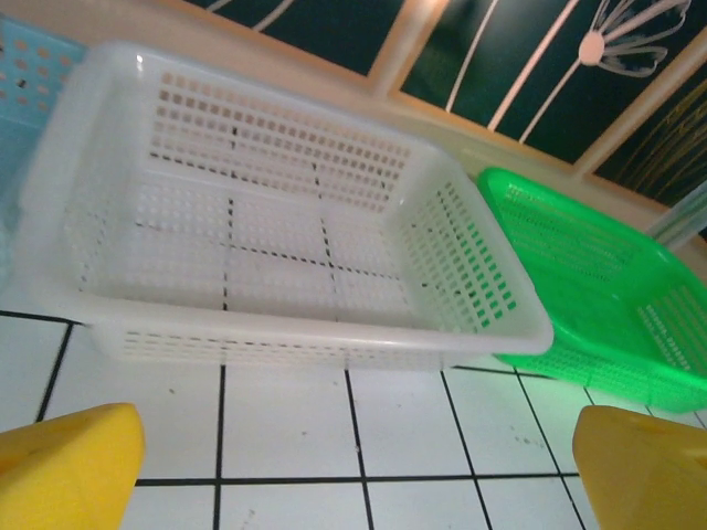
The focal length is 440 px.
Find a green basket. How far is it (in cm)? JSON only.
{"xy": [626, 308], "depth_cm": 64.7}
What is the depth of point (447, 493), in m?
0.324
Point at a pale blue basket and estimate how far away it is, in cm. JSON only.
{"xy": [38, 60], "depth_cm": 34.0}
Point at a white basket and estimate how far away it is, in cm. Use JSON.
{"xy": [219, 218], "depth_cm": 40.1}
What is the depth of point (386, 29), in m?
0.465
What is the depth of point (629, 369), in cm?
41.8
